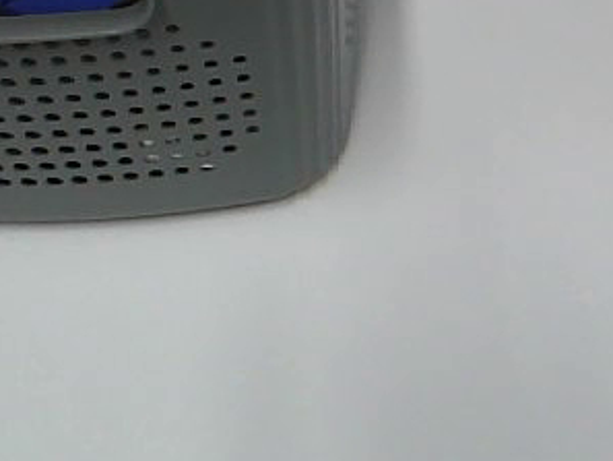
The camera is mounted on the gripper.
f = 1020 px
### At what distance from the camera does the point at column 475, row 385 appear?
15.3 in

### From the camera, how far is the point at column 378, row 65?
19.1 in

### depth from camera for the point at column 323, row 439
15.1 in

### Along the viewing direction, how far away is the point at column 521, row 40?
19.1 in

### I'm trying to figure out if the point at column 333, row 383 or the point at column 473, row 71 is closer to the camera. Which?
the point at column 333, row 383

